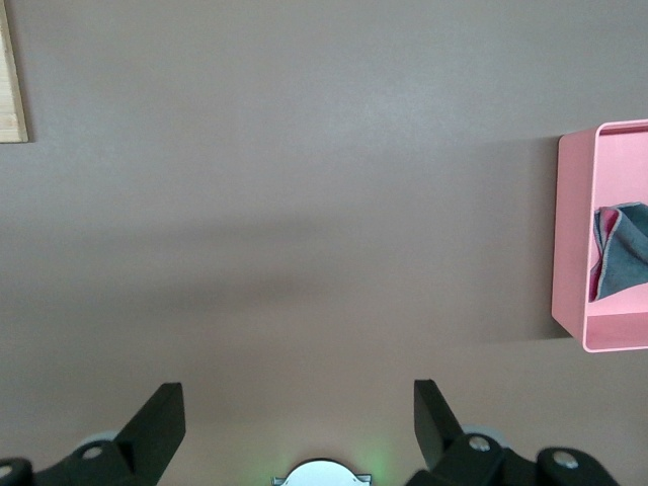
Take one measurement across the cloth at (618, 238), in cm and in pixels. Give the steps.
True size ≈ 13.8 cm
Edge pixels: (618, 206), (618, 291)
Apparent size = 291 − 206 = 85 px
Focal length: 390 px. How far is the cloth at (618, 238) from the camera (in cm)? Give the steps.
Distance = focal length × true size ÷ apparent size = 390 × 13.8 ÷ 85 = 63.3 cm
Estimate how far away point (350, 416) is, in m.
0.702
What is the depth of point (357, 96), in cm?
58.4
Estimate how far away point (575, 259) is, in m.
0.566
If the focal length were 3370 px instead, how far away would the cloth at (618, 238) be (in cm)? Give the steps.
Distance = focal length × true size ÷ apparent size = 3370 × 13.8 ÷ 85 = 547.1 cm
